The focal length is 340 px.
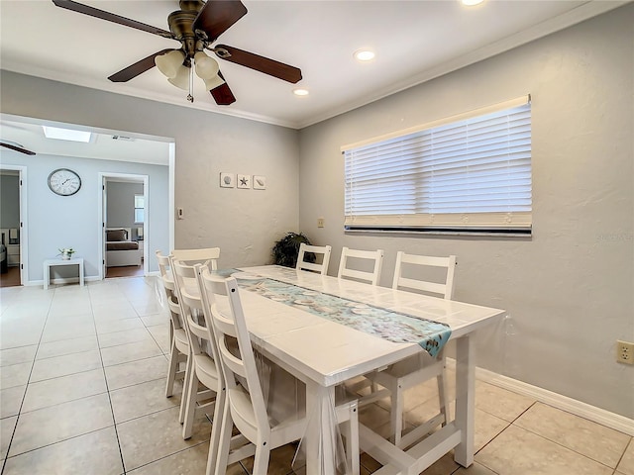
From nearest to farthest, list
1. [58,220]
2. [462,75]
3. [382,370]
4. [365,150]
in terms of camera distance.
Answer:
[382,370] → [462,75] → [365,150] → [58,220]

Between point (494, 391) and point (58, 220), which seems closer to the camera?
point (494, 391)

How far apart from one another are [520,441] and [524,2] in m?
2.41

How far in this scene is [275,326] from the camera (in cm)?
136

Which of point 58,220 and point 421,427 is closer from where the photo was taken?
point 421,427

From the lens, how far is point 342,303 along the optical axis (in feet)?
5.74

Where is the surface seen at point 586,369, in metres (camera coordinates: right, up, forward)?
(1.60, -0.78, 2.00)

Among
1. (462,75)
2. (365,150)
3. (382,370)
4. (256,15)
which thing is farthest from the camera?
(365,150)

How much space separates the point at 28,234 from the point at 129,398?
541cm

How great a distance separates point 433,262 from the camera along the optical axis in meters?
2.02

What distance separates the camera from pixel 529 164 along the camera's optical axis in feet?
7.32

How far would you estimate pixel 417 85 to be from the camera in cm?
290

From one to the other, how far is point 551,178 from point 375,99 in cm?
174

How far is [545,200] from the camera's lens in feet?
7.07

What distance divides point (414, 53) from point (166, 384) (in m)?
2.92

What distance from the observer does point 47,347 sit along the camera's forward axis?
119 inches

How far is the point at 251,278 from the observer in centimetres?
249

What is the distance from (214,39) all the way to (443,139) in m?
1.86

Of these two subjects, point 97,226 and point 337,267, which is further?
point 97,226

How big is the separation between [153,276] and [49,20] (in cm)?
552

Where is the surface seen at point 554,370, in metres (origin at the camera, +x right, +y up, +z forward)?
(1.50, -0.84, 2.13)

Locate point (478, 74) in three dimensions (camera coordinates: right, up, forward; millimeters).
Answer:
(1195, 1202, 2490)

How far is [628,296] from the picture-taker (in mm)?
1842
